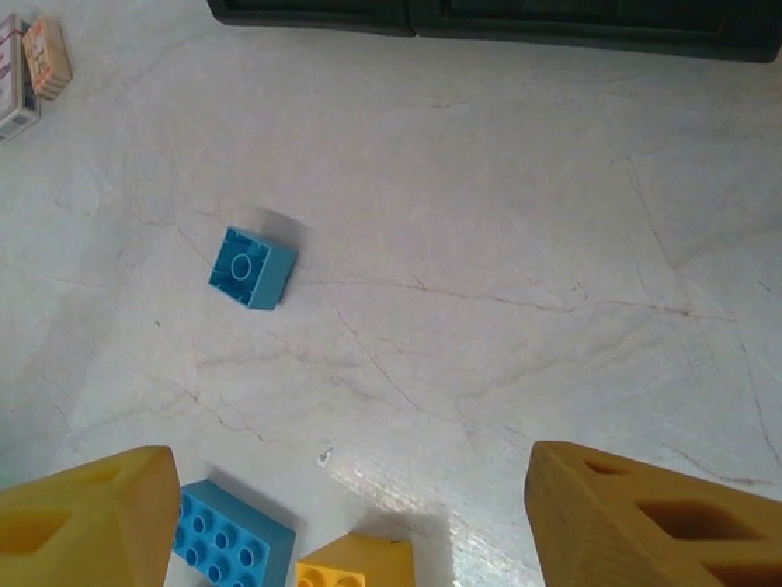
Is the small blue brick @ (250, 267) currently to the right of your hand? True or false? False.
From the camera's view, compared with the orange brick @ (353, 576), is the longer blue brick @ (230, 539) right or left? Left.
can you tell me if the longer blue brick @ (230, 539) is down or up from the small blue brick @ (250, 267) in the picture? Down.
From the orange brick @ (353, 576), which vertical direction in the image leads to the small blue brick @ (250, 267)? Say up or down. Up.
